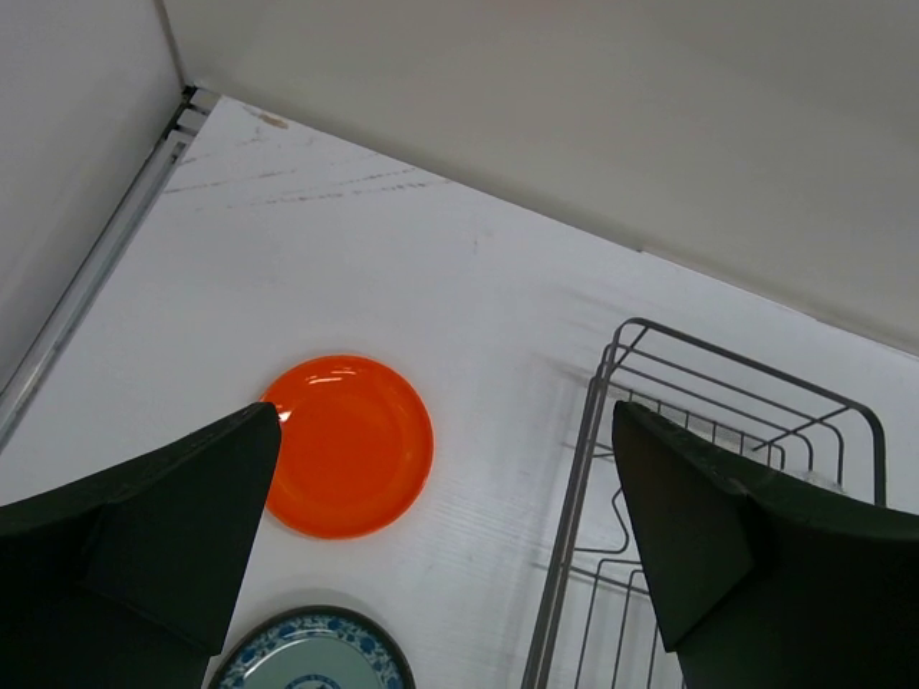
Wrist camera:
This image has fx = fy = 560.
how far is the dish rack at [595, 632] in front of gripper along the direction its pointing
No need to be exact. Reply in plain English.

Only counting the approach direction, the dish rack at [595, 632] is forward of the fingertip plane by 0.03 m.

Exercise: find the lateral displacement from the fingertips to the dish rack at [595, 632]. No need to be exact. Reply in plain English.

Laterally, the dish rack at [595, 632] lies away from the gripper tips by 0.12 m to the right.

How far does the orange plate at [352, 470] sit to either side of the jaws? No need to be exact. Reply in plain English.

To line the gripper up with the orange plate at [352, 470], it needs to move 0.09 m to the left.

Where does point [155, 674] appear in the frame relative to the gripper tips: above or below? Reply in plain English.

In the frame, point [155, 674] is below the gripper tips.

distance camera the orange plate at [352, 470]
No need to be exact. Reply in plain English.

The distance between the camera and the orange plate at [352, 470] comes out to 0.47 m.

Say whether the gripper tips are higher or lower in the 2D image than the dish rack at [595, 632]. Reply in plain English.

In the 2D image, the gripper tips appear higher than the dish rack at [595, 632].

